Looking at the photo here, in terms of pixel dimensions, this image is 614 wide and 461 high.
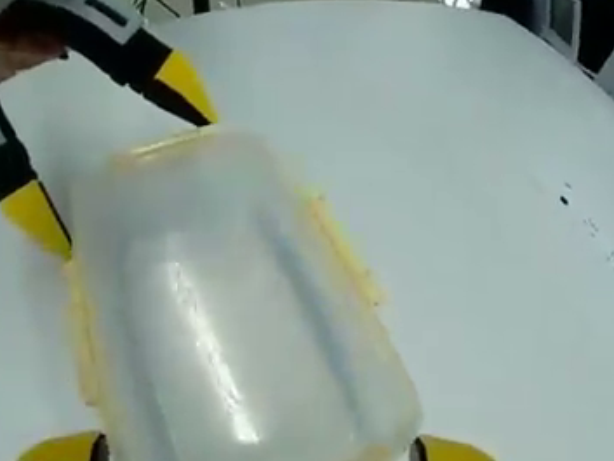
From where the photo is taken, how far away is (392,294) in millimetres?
223

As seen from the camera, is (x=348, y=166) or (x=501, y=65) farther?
(x=501, y=65)

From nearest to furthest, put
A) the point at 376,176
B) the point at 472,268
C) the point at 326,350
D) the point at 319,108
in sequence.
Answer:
the point at 326,350 < the point at 472,268 < the point at 376,176 < the point at 319,108

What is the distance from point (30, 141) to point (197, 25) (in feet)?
0.95

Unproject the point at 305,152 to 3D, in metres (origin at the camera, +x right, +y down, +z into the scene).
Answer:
(0.000, -0.063, 0.291)

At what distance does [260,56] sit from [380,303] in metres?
0.32

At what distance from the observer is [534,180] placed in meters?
0.32

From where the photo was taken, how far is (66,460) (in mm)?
65

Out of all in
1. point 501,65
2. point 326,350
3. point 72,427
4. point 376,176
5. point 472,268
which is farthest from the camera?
point 501,65

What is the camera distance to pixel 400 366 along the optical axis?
0.641 ft

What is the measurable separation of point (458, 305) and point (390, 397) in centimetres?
7.8

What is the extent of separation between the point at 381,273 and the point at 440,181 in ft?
0.37

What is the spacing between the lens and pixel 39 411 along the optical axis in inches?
5.78

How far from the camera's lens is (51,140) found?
0.919 ft

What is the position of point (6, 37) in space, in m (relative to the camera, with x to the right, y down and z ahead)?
(-0.156, -0.112, 0.128)

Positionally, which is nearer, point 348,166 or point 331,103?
point 348,166

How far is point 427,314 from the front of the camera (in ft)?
0.71

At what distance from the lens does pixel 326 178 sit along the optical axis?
277 mm

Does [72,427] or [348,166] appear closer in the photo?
[72,427]

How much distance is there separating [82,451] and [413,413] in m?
0.17

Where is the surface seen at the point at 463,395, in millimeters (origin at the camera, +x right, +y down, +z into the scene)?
(96, 94, 188)

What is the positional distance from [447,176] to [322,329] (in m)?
0.17

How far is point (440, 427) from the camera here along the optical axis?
17.6cm
